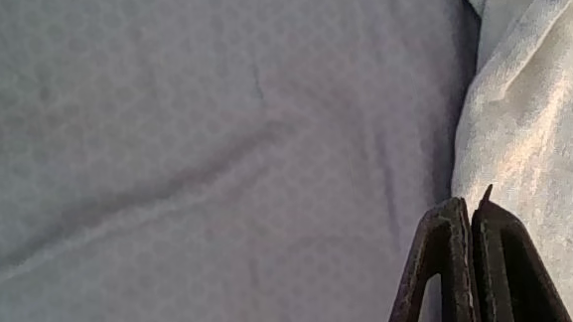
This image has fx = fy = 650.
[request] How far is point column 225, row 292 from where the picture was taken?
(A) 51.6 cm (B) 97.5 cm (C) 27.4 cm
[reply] (C) 27.4 cm
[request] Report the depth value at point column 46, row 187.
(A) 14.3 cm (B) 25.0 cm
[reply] (B) 25.0 cm
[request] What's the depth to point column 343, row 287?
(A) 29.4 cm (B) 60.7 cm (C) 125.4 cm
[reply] (A) 29.4 cm
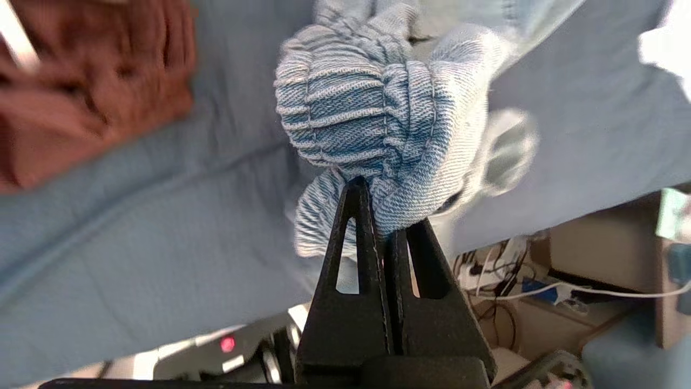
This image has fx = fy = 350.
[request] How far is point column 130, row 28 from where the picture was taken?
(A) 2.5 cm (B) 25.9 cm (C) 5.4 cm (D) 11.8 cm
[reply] (B) 25.9 cm
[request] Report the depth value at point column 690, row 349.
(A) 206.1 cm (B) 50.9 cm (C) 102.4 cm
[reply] (C) 102.4 cm
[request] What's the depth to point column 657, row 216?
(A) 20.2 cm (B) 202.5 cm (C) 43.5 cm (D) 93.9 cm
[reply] (D) 93.9 cm
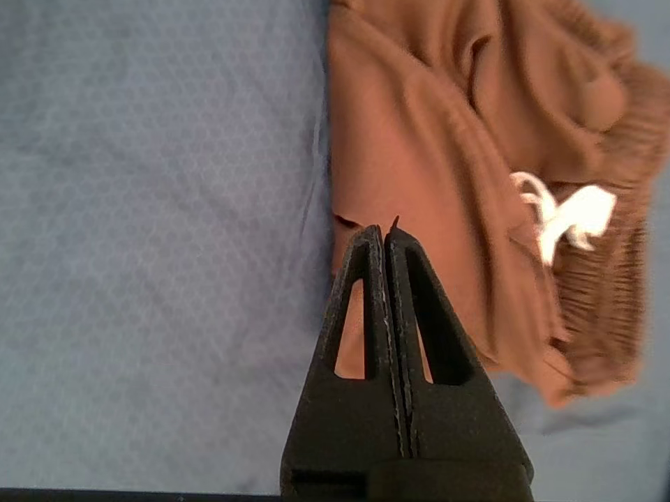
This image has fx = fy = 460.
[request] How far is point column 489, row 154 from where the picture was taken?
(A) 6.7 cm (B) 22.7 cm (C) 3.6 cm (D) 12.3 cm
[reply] (B) 22.7 cm
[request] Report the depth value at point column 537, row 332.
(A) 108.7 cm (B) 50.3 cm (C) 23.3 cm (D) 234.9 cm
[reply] (C) 23.3 cm
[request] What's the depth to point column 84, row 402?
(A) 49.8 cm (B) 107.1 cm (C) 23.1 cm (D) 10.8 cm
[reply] (C) 23.1 cm
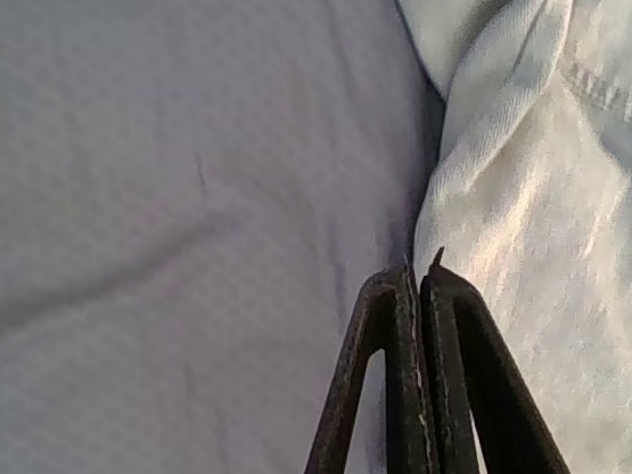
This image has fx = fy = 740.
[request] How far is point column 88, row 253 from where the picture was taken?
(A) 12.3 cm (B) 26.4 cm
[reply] (B) 26.4 cm
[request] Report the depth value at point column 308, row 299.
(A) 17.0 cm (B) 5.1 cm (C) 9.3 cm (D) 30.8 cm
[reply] (D) 30.8 cm
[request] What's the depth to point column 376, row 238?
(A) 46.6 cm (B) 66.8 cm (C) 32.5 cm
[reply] (C) 32.5 cm
